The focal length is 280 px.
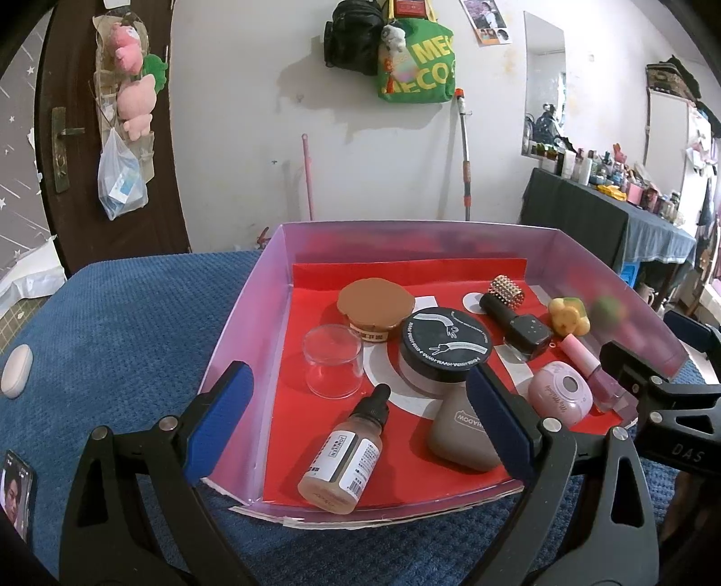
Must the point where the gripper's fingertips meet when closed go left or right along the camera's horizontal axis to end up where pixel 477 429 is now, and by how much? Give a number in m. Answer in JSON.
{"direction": "right", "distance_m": 0.066}

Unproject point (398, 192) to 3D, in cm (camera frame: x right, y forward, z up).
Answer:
(18.8, 124.5, 45.0)

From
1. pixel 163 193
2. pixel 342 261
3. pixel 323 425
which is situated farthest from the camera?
pixel 163 193

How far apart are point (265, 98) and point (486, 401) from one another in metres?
1.302

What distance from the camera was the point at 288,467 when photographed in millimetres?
128

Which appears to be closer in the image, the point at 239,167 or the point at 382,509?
the point at 382,509

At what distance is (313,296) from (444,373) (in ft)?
0.484

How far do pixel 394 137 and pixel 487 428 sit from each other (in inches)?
49.14

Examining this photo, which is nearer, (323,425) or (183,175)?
(323,425)

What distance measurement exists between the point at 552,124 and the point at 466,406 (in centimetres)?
163.4

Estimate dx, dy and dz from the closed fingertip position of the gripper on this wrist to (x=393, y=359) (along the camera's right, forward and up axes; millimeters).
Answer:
(26, 70, -18)

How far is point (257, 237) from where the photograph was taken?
1319 millimetres

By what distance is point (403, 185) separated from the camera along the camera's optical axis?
122.7cm

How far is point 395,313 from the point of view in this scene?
211 mm

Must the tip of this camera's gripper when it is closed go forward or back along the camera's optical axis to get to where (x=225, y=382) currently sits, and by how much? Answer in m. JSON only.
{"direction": "back", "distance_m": 0.042}

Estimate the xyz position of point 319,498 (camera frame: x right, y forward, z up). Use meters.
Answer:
(-0.017, 0.098, -0.094)

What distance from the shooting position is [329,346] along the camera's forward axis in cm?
16.8

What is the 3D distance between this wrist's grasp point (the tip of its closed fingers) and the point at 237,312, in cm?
7.2

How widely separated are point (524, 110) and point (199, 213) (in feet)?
5.700

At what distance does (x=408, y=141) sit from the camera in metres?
1.109

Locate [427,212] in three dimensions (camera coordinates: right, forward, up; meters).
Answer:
(0.342, 1.309, 0.373)

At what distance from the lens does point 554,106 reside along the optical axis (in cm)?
97.0

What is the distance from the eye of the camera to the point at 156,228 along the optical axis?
0.970 meters

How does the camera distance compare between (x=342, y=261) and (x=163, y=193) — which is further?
(x=163, y=193)

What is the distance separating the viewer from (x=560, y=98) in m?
0.941

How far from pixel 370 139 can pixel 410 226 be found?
1.031 metres

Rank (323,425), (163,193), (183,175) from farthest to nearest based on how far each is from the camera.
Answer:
(183,175)
(163,193)
(323,425)
